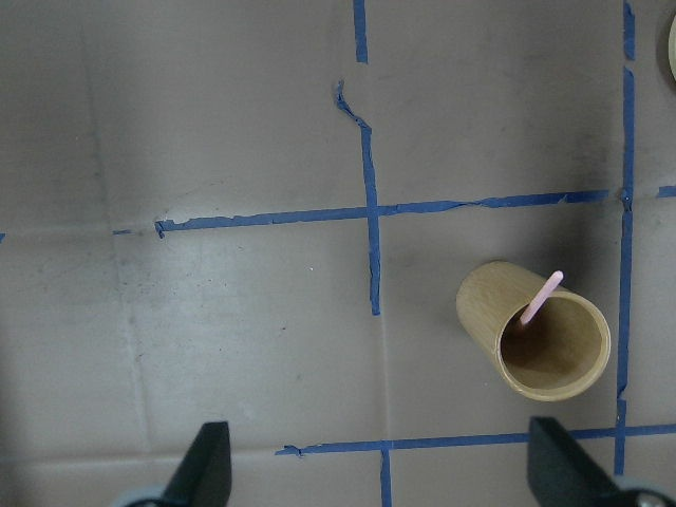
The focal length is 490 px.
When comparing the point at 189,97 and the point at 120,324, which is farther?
the point at 120,324

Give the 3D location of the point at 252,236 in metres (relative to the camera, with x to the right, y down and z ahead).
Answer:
(-0.087, -0.014, 0.467)

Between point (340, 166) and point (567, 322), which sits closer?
point (567, 322)

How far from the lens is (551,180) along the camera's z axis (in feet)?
1.483

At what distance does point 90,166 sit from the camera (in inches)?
18.09

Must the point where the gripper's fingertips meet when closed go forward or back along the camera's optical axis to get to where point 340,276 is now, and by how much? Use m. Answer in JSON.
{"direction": "forward", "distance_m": 0.311}

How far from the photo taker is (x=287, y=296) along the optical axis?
47.6 cm

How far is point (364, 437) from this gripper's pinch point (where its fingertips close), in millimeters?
364

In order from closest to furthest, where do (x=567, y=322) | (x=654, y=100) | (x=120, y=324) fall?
1. (x=567, y=322)
2. (x=654, y=100)
3. (x=120, y=324)

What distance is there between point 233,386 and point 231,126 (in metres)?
0.255

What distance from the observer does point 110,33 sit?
0.440 meters

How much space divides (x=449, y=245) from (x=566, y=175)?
0.124m

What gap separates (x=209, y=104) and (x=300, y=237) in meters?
0.148

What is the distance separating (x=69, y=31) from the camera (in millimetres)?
440

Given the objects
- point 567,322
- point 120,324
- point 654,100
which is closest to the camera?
point 567,322

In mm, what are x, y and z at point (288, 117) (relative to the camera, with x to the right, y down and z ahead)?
(-51, -122, 448)

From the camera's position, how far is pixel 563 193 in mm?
454

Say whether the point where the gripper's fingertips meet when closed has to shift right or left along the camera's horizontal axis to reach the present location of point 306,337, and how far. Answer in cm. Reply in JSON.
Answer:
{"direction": "left", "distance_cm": 4.8}

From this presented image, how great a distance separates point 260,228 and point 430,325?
0.190 m

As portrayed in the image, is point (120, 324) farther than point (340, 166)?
Yes

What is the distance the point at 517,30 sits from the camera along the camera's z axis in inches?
16.98

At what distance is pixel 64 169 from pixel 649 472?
25.76 inches

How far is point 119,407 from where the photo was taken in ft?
1.638

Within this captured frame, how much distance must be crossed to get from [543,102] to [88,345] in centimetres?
49.6

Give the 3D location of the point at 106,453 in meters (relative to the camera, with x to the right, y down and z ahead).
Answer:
(-0.249, 0.213, 0.509)

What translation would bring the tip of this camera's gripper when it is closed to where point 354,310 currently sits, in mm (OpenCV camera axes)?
(-1, -2, 317)

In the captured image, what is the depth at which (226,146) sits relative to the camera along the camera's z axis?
45.3 centimetres
